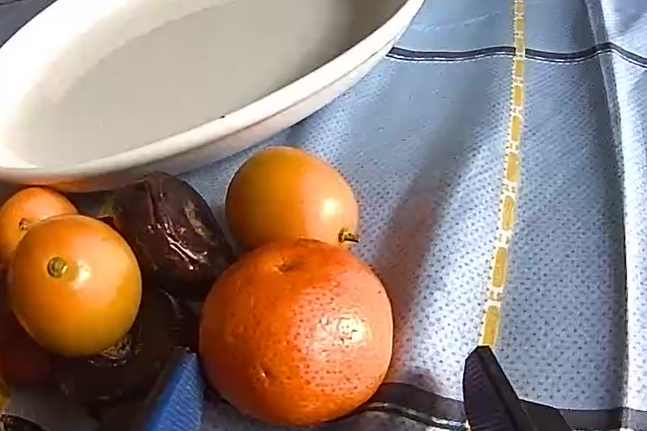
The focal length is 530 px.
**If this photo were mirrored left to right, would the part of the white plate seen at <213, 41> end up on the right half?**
yes

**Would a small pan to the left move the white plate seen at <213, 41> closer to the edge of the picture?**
no

